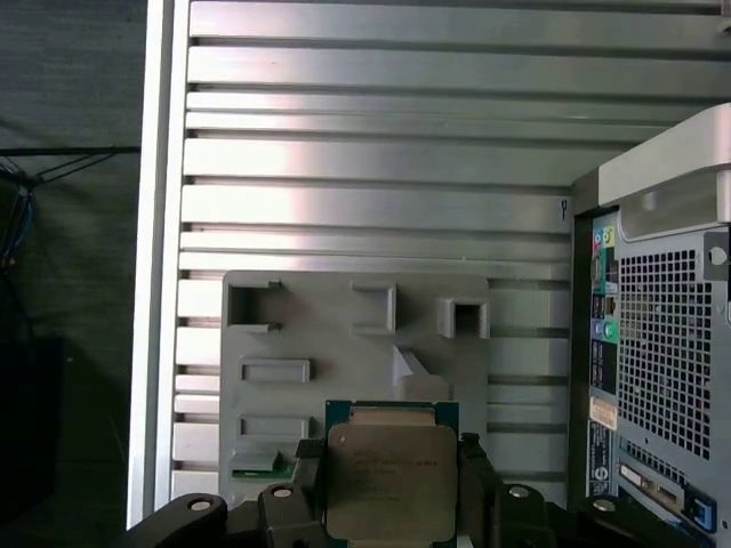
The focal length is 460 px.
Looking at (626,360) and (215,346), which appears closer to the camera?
(626,360)

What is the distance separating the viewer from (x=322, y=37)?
385mm

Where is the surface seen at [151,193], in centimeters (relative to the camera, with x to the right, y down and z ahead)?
(-17.9, -7.2, 38.1)

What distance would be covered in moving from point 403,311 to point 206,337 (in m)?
0.17

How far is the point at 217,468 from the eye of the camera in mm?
375

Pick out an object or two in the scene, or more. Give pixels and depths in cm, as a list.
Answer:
- cpu [391, 481]: 14.8 cm

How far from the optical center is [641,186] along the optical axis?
10.68 inches

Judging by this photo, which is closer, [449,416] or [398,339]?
[449,416]

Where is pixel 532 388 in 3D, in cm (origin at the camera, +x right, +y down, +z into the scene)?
(14.1, 9.1, 37.5)

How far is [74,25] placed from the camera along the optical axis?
127.3 cm

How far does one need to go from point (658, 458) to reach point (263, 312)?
0.953 feet

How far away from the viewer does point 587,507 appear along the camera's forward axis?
10.6cm

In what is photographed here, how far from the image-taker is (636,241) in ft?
0.99

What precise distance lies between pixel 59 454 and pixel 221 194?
1222mm

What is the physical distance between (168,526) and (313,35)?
0.39 meters

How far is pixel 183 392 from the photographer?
38.0cm

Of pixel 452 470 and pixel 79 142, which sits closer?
pixel 452 470

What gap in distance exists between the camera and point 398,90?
0.38 meters
